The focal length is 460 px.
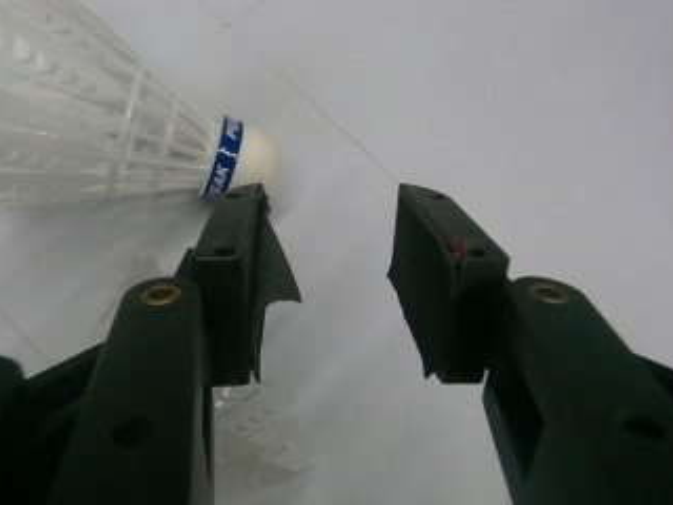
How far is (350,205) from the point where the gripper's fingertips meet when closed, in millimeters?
53

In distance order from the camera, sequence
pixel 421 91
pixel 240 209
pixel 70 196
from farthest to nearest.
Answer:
pixel 421 91, pixel 70 196, pixel 240 209

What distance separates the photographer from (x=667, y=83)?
0.688 feet

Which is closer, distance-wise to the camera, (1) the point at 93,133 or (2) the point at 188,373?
(2) the point at 188,373

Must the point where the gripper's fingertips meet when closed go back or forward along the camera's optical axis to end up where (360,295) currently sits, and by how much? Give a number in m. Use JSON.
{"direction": "forward", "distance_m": 0.043}

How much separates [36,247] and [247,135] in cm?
7.2

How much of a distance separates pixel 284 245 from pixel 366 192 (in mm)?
35

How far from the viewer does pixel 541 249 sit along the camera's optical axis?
0.560 feet

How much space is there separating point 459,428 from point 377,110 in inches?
4.49

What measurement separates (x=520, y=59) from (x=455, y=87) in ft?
0.116

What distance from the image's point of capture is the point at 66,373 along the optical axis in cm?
6.4

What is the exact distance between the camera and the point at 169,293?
0.249 ft

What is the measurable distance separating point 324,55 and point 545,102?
0.092 metres

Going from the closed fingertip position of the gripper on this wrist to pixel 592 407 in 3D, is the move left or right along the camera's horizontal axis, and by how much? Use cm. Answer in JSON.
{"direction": "right", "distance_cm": 3.3}

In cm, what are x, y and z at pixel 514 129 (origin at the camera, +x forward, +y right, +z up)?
(18.3, 6.9, 4.8)

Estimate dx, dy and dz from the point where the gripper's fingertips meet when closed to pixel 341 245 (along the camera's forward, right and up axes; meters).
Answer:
(0.046, 0.004, -0.002)

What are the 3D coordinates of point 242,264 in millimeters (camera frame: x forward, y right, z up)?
(78, -16, -2)

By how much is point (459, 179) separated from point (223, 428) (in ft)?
0.385

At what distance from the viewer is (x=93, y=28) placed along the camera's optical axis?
10.9 cm

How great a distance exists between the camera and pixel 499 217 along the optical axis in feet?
0.560

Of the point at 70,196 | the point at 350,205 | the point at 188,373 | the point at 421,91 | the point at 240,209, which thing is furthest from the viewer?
the point at 421,91

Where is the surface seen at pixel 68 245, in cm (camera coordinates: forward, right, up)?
(13.4, -8.2, 0.2)

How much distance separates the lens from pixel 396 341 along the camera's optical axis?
14.9 cm

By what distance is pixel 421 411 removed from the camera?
145 mm

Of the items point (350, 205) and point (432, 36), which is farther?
point (432, 36)

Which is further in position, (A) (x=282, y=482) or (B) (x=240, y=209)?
(A) (x=282, y=482)

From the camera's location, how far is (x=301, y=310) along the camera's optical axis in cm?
14.5
